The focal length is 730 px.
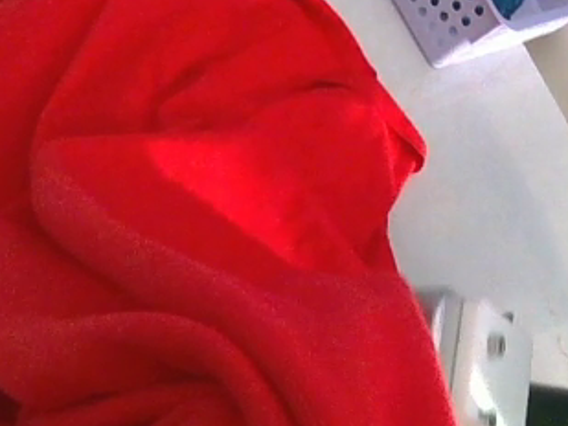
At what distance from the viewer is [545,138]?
676 mm

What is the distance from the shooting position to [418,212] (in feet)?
1.758

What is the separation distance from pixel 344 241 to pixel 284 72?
0.395 feet

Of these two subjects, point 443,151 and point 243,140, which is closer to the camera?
point 243,140

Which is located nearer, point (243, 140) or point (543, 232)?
point (243, 140)

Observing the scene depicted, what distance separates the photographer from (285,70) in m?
0.477

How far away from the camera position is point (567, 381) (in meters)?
0.555

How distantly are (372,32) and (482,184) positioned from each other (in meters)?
0.154

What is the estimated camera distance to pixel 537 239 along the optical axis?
605 millimetres

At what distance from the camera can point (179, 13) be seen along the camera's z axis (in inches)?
17.16

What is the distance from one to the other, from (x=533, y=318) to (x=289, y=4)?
30.6 cm

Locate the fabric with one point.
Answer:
(166, 278)

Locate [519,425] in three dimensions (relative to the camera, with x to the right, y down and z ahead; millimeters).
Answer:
(63, 57, 188)

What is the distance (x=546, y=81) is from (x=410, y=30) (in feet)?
0.827

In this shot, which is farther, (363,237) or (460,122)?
(460,122)

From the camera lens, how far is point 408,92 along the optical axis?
58.7 centimetres

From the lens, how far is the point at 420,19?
60.7cm

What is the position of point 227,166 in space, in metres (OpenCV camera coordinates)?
(-0.030, -0.025, 0.393)
